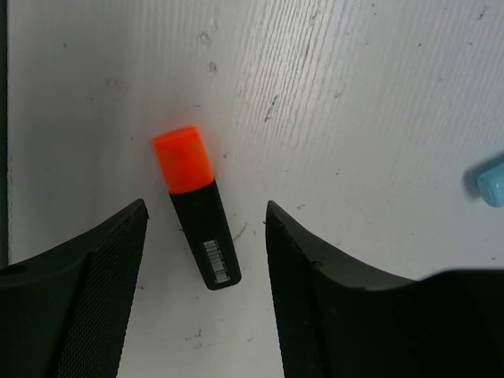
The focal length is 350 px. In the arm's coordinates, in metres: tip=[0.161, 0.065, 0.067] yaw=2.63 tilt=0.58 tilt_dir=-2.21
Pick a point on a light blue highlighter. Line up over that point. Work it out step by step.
Light blue highlighter: pixel (487, 188)
Spot straight below the gripper: (200, 174)
Error right in the picture ≈ 0.173 m
Error up in the picture ≈ -0.013 m
Picture right, in the arm's axes = (cos(yaw), sin(yaw)) = (cos(2.63), sin(2.63)) = (-0.872, 0.490)
Picture up, in the arm's axes = (-sin(yaw), cos(yaw)) = (-0.490, -0.872)
Move = error right × picture right + error up × picture up = 0.173 × (-0.872, 0.490) + (-0.013) × (-0.490, -0.872) = (-0.144, 0.096) m
New position = tip + move = (0.161, 0.065) + (-0.144, 0.096) = (0.017, 0.161) m
Length of the move = √((-0.144)² + 0.096²) = 0.173 m
Lined up before moving (within 0.02 m)? 0.173 ≥ 0.02, so no
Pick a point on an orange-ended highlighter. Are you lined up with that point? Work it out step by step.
Orange-ended highlighter: pixel (179, 148)
Spot straight below the gripper: (200, 174)
Error right in the picture ≈ -0.011 m
Error up in the picture ≈ 0.016 m
Picture right, in the arm's axes = (cos(yaw), sin(yaw)) = (cos(2.63), sin(2.63)) = (-0.872, 0.490)
Picture up, in the arm's axes = (-sin(yaw), cos(yaw)) = (-0.490, -0.872)
Move = error right × picture right + error up × picture up = -0.011 × (-0.872, 0.490) + 0.016 × (-0.490, -0.872) = (0.002, -0.019) m
New position = tip + move = (0.161, 0.065) + (0.002, -0.019) = (0.163, 0.046) m
Length of the move = √(0.002² + (-0.019)²) = 0.019 m
Lined up (within 0.02 m)? 0.019 < 0.02, so yes
